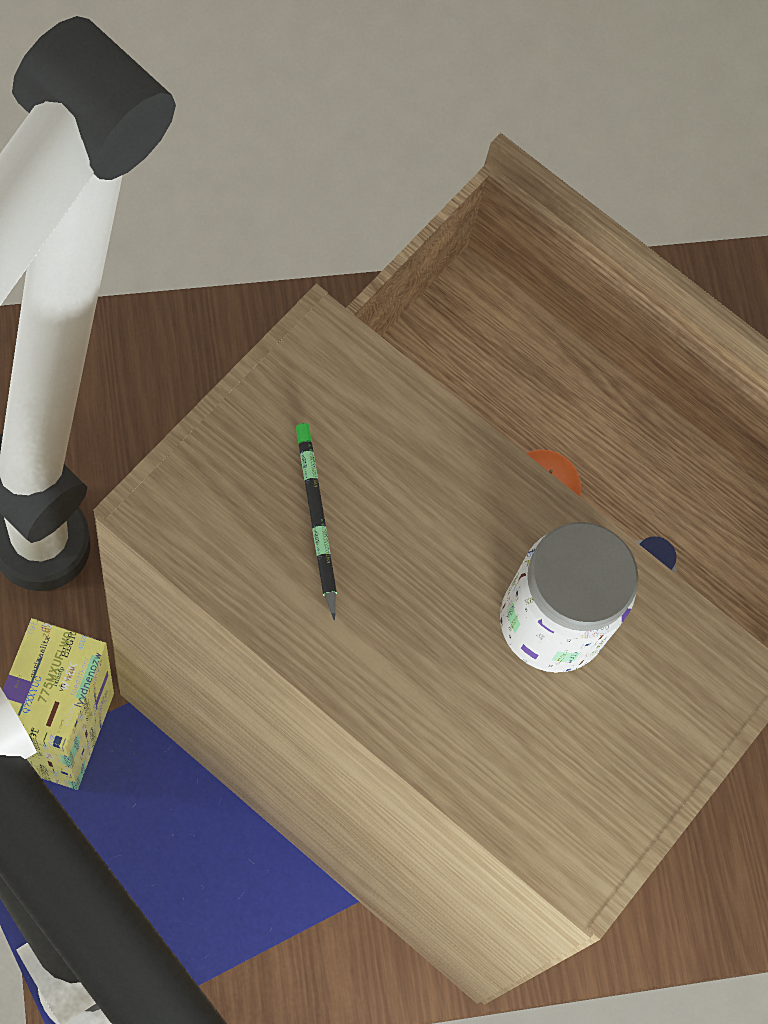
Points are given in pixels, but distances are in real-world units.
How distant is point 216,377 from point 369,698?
669 millimetres

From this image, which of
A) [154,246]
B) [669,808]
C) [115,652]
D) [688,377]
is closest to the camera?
[669,808]

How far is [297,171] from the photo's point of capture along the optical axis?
288.4 cm

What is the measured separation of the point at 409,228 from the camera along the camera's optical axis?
2.870 metres

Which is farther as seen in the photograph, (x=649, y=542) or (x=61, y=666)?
(x=61, y=666)

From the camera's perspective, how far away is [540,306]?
1.497 m

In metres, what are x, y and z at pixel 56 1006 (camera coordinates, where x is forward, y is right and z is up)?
(1.383, -0.249, -0.375)

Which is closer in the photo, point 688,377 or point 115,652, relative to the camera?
point 688,377

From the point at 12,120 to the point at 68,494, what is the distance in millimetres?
1476

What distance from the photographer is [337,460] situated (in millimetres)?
1265

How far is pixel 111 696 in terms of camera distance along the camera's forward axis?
1676mm

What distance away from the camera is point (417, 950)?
1.631 meters

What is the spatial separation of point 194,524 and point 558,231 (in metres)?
0.378

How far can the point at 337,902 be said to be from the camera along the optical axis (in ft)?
5.394

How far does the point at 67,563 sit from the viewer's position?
1.690 m

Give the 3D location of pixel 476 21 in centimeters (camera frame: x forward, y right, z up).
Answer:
(301.4, 15.3, 81.1)

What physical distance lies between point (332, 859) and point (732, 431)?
0.506 meters
